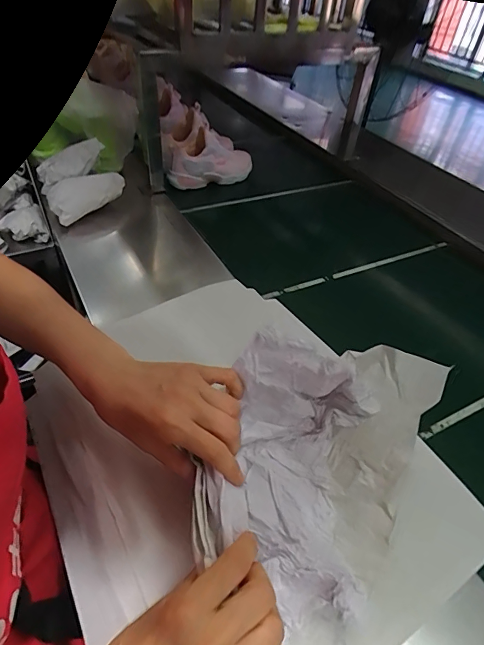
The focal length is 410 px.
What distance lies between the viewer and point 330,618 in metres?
0.287

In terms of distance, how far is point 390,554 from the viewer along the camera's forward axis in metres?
0.315

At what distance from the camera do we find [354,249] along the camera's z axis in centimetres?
120.4

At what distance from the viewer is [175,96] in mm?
1087

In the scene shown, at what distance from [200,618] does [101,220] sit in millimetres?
699

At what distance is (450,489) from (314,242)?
1009 millimetres

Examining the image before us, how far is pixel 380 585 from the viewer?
0.300 meters

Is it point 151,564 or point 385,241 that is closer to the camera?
point 151,564

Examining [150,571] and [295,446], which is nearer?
[150,571]

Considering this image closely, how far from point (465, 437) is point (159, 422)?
111.1 cm

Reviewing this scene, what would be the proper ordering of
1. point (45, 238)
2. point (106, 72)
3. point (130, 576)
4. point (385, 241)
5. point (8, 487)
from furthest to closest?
point (106, 72), point (385, 241), point (45, 238), point (130, 576), point (8, 487)

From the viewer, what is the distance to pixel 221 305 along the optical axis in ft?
1.711

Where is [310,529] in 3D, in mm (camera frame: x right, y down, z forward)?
(52, 158, 313)

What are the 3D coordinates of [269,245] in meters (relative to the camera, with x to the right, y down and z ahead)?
(0.091, -0.251, 1.345)

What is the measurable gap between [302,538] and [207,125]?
0.871 m

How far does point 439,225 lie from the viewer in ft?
2.840

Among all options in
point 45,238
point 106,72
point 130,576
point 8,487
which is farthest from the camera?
point 106,72

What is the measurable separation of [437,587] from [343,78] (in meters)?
1.566

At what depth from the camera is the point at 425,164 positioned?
1.200 m

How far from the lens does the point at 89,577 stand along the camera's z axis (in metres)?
0.331

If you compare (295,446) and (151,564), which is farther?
(295,446)

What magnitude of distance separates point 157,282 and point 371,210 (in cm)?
63.9

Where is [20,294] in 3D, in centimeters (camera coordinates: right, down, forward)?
(-21.6, -2.7, 39.8)
